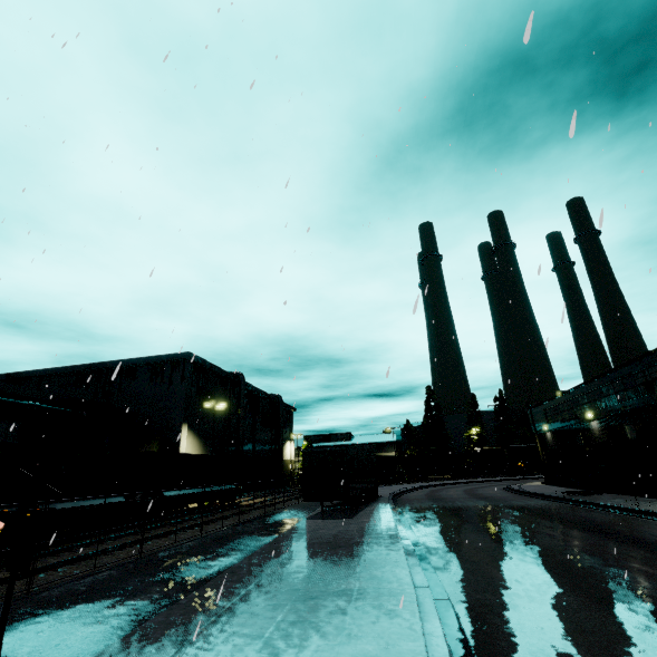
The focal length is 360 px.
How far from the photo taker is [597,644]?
543cm

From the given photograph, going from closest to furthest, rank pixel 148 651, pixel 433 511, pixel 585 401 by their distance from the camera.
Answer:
pixel 148 651
pixel 433 511
pixel 585 401

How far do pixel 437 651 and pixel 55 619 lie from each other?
8010 mm

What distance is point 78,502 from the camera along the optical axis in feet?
53.1

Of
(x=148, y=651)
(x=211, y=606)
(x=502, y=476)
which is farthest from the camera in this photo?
(x=502, y=476)

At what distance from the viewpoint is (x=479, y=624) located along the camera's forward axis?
6.31m

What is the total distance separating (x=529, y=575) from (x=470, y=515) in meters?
11.9

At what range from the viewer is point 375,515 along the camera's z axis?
63.9 ft

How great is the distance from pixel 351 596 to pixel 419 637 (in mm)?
2278

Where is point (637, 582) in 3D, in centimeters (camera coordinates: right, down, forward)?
(707, 590, 800)

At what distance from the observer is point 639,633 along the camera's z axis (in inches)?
225

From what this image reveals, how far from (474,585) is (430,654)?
448 centimetres

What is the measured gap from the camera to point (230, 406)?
48.2m

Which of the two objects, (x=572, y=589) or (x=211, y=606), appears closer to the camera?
(x=211, y=606)

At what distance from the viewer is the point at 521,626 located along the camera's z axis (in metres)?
6.15

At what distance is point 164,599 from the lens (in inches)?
345

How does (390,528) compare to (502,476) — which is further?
(502,476)

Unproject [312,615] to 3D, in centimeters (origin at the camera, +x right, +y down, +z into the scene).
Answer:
(-29, 533, 637)

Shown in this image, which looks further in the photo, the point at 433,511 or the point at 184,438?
the point at 184,438

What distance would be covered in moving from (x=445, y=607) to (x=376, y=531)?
8.25 meters

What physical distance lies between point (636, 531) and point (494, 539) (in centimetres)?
549

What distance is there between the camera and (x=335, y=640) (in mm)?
5359

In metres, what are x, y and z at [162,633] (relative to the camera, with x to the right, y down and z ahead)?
(-2.86, 5.28, 5.92)
